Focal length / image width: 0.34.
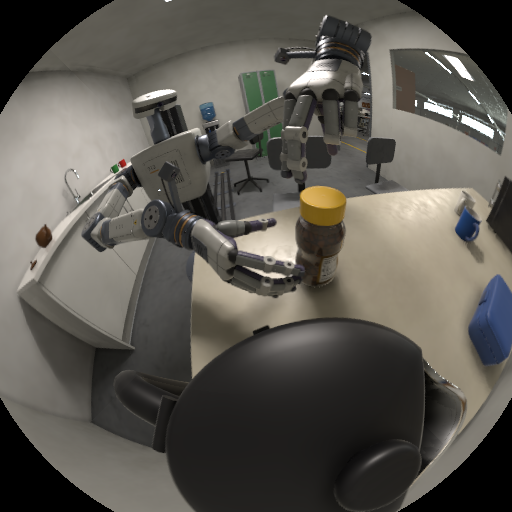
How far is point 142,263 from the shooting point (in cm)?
152.1

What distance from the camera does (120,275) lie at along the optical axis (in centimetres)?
108.9

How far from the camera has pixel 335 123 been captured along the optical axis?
121 mm

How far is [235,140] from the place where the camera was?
0.504m

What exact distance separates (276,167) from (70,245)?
1.390 m

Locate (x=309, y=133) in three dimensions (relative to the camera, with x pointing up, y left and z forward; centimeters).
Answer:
(273.2, -119.3, 314.7)

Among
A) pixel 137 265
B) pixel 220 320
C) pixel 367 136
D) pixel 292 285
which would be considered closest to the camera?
pixel 292 285

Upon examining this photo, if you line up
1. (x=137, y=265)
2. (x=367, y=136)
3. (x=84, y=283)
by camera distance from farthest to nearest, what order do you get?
1. (x=367, y=136)
2. (x=137, y=265)
3. (x=84, y=283)

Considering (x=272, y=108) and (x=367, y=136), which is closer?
(x=272, y=108)

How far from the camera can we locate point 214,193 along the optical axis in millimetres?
2282

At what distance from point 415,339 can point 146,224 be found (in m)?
0.522

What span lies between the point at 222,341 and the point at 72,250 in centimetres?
113.0

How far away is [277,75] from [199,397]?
416.2 centimetres

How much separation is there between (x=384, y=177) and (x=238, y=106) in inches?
116.37

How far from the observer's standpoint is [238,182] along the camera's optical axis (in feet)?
7.577

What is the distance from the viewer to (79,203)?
102.5 cm

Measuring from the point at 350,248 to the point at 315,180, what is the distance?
218.4cm

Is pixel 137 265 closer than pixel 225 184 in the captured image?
Yes

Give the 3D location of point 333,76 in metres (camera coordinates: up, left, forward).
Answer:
(0.171, -0.074, 0.092)

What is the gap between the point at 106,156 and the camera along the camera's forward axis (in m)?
1.492

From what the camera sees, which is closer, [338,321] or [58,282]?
[338,321]

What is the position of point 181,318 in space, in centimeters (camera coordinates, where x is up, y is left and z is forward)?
(-45.1, 53.8, 114.1)

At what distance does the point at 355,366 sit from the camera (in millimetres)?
45
